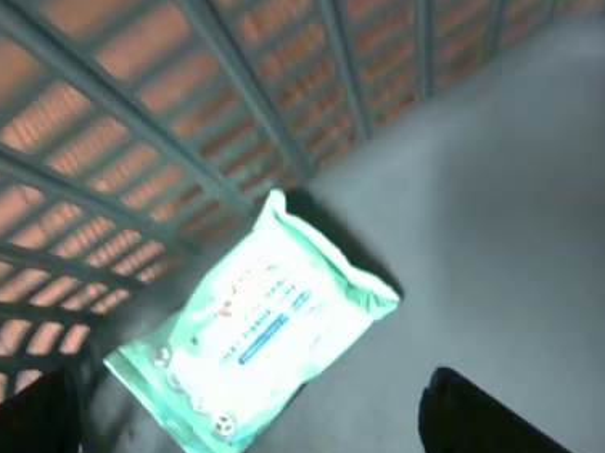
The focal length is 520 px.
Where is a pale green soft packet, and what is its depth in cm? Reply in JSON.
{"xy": [253, 330], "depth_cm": 25.2}
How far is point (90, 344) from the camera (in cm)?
29.2
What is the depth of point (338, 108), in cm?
23.2
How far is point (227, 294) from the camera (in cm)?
25.9
